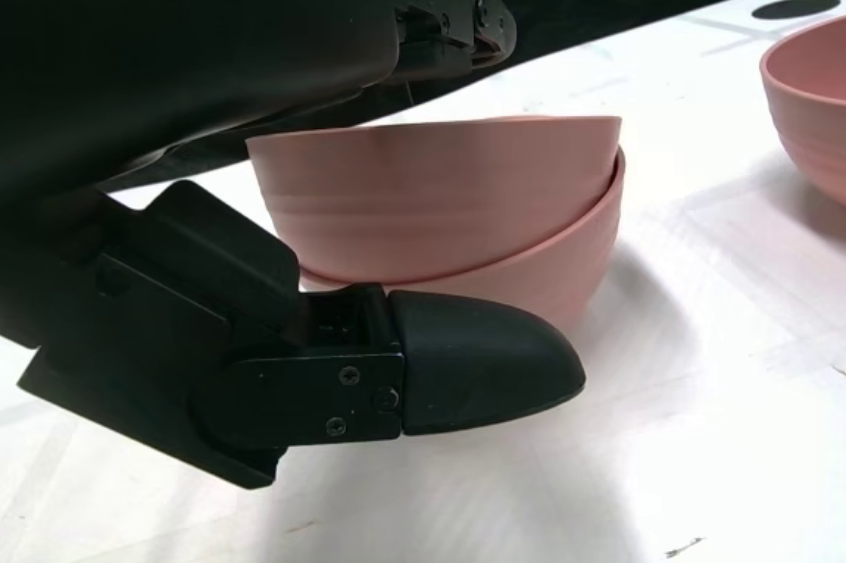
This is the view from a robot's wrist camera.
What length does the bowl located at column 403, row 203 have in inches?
~3.6 inches.
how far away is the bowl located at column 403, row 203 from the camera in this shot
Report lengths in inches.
~5.3 inches.
